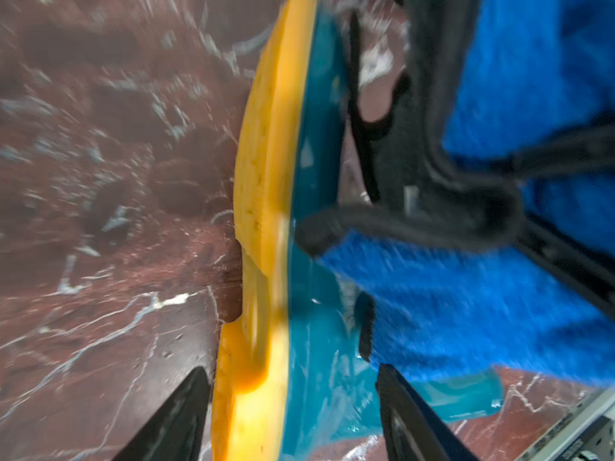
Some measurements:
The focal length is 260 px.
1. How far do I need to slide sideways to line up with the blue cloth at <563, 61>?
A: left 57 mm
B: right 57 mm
B: right 57 mm
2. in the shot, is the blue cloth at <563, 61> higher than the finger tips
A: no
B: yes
B: yes
